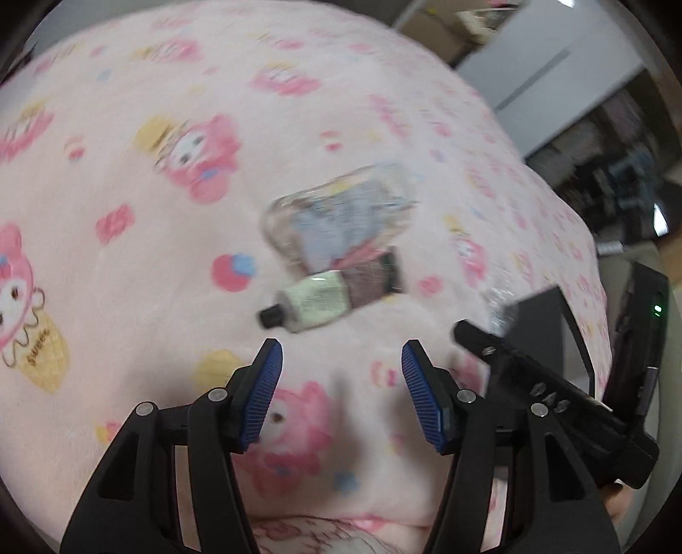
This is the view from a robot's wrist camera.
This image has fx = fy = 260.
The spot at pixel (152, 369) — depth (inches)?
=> About 4.6 in
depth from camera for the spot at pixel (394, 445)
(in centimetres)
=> About 17.4 cm
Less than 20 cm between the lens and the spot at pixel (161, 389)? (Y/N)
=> Y
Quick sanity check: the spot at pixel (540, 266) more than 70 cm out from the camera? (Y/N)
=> N
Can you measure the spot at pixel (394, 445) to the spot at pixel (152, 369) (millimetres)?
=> About 180 mm
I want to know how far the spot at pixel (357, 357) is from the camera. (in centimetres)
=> About 19.2 cm
